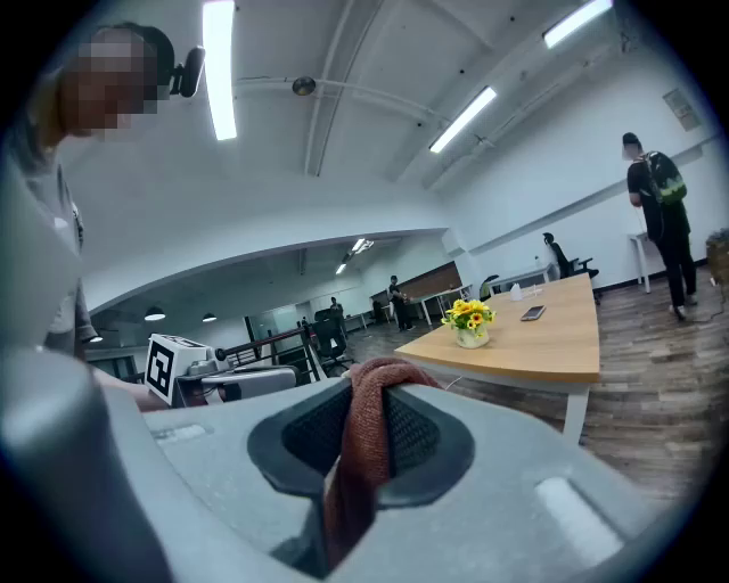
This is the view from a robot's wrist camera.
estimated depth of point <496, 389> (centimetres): 113
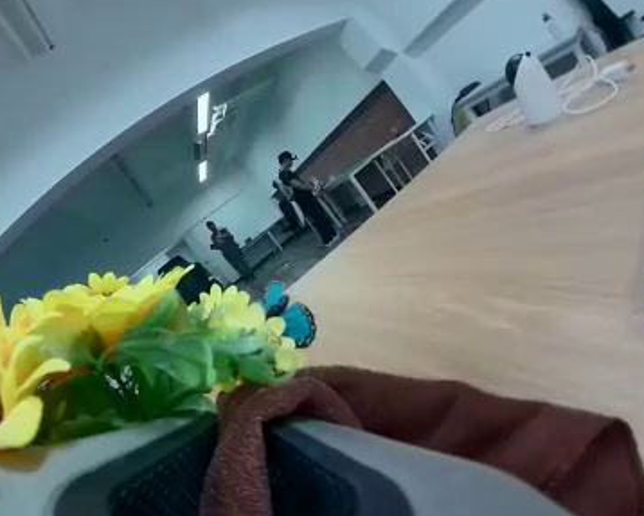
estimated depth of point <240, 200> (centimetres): 474
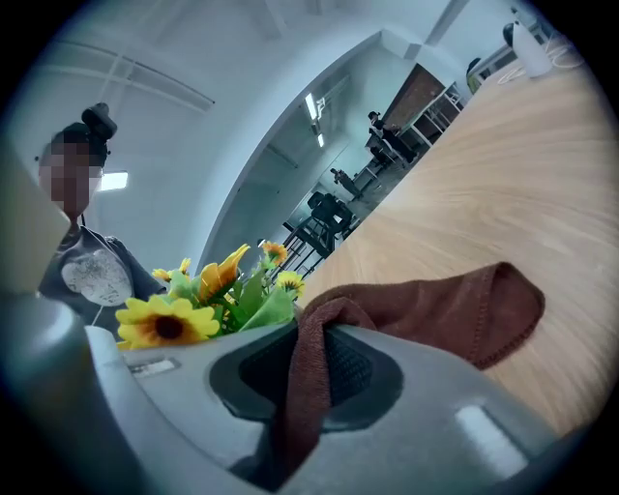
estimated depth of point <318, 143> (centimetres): 423
